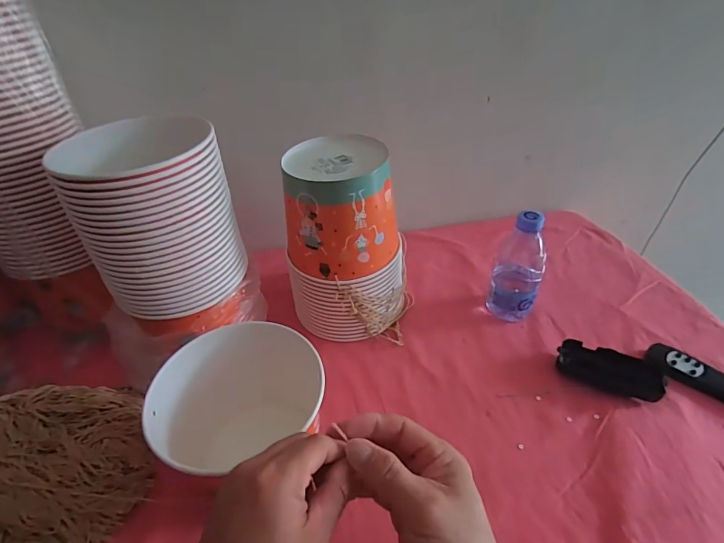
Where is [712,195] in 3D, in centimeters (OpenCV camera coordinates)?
(102.4, -22.2, 126.8)

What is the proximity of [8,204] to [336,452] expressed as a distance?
1.492 ft

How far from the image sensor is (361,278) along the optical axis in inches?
20.76

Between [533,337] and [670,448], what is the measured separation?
0.182 meters

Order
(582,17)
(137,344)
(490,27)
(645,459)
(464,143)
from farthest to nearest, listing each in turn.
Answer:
(464,143) → (490,27) → (582,17) → (137,344) → (645,459)

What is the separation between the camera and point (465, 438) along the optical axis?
1.559 ft

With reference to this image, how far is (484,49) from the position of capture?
0.704 m

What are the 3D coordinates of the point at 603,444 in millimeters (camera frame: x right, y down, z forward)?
(258, 185, 457)

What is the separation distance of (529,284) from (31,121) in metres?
0.637

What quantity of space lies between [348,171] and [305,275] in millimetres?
150

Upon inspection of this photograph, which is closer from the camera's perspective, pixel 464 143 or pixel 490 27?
pixel 490 27

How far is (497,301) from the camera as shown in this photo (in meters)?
0.590

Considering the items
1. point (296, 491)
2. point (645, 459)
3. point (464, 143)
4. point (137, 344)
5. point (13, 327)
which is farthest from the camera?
point (464, 143)

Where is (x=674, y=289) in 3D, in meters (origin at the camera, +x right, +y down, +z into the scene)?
(0.456, 0.027, 0.631)

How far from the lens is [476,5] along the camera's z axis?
2.234 ft

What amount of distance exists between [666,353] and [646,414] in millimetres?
103

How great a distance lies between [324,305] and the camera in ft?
1.820

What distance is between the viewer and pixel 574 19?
2.061ft

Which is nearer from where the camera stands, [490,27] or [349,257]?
[349,257]

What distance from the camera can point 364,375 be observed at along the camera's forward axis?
54.8 cm

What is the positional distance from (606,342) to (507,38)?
0.494 m

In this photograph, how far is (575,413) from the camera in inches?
19.16

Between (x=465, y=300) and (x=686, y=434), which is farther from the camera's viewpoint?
(x=465, y=300)
